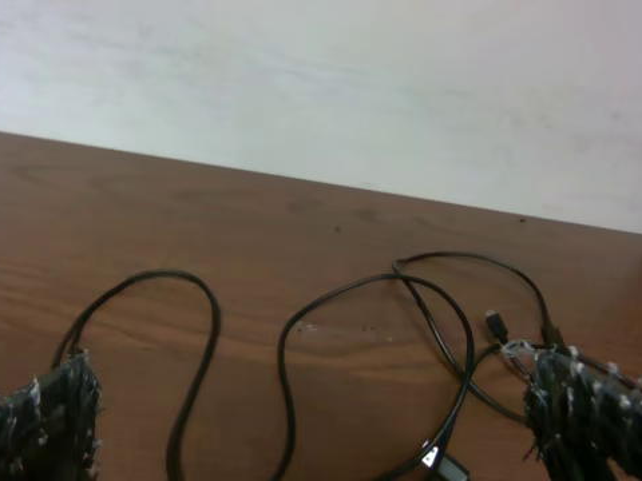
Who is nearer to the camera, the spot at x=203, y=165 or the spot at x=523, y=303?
The spot at x=523, y=303
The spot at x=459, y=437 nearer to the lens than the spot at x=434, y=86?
Yes
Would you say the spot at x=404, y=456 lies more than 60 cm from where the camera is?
No
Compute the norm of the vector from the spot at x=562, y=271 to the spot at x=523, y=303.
11.1 cm
